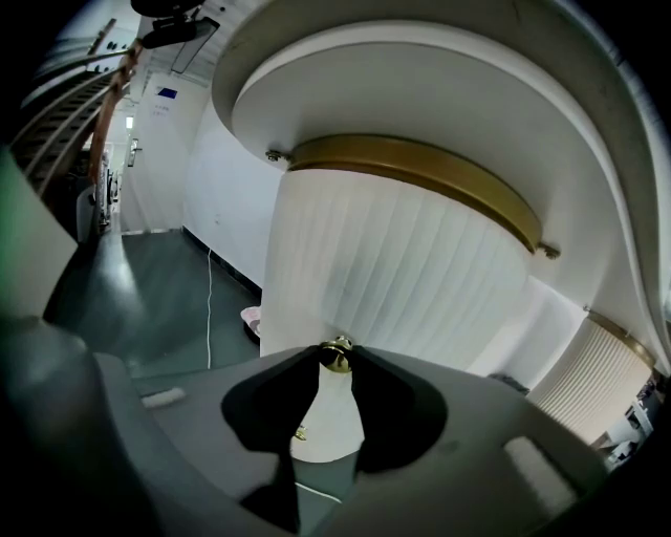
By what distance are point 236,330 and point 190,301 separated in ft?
1.322

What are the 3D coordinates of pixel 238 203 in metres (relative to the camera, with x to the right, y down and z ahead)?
(-0.688, -0.454, 0.997)

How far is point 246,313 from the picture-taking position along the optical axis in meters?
0.764

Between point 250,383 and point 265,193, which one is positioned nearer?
point 250,383

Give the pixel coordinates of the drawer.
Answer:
(388, 283)

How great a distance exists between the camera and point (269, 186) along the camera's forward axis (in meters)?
0.830

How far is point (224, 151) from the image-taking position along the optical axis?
3.339 ft

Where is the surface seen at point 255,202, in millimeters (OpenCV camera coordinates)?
(-503, -409, 911)

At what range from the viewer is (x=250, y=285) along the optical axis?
3.491ft

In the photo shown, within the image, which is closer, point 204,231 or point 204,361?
point 204,361

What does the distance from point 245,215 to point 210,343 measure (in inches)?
31.83

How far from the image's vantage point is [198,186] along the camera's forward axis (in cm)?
132.3

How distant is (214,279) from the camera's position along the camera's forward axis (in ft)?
3.424

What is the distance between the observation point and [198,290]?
887mm

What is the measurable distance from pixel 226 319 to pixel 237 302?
16.1 cm

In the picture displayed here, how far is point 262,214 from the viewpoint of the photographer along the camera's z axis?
893 millimetres

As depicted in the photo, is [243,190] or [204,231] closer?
[243,190]

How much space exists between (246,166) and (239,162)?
0.398ft
